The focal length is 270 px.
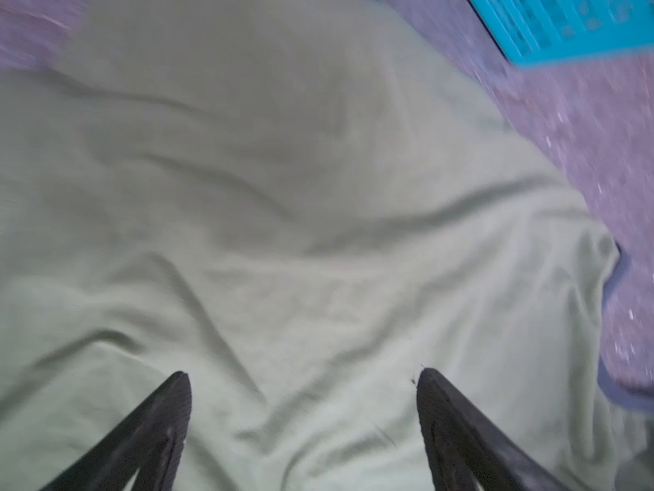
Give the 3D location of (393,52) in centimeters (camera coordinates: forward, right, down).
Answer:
(18.6, 4.4, -12.2)

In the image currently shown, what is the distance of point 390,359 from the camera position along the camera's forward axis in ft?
0.694

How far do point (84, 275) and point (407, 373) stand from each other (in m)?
0.219

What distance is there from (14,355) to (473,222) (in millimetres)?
295

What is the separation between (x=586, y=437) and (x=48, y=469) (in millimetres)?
479

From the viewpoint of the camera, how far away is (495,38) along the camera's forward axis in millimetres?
213

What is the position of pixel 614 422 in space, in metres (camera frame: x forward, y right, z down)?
(0.354, 0.332, 0.191)

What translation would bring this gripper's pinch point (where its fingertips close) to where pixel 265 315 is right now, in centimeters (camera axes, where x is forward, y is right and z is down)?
(7.5, -3.0, -0.7)

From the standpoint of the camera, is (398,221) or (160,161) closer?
(160,161)

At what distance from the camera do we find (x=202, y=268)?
0.153 metres

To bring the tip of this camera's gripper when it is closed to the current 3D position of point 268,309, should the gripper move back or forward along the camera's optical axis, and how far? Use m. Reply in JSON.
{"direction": "forward", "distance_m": 0.075}

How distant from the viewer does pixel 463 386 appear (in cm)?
24.5

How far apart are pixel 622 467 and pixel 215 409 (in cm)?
49.7

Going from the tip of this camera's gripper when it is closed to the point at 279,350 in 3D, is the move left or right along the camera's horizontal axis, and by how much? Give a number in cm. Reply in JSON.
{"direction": "left", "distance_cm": 2.2}

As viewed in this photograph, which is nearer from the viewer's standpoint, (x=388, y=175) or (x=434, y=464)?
(x=434, y=464)

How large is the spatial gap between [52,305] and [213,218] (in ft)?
0.287

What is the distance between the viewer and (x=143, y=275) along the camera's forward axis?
0.142m

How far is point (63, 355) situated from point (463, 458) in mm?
178

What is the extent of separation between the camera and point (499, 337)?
10.04 inches

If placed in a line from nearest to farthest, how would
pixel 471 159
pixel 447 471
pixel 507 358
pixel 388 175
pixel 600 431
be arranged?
1. pixel 447 471
2. pixel 388 175
3. pixel 471 159
4. pixel 507 358
5. pixel 600 431

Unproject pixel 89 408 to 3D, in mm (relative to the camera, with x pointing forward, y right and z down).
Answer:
(138, -126, 80)

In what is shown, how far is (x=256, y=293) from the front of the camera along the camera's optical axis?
0.167 metres

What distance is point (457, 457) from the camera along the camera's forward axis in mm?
75

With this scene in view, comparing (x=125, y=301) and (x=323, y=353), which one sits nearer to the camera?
(x=125, y=301)

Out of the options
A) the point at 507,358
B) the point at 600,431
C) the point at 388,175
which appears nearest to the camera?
the point at 388,175

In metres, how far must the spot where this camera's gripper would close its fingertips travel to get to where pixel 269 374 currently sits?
0.090

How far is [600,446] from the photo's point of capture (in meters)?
0.346
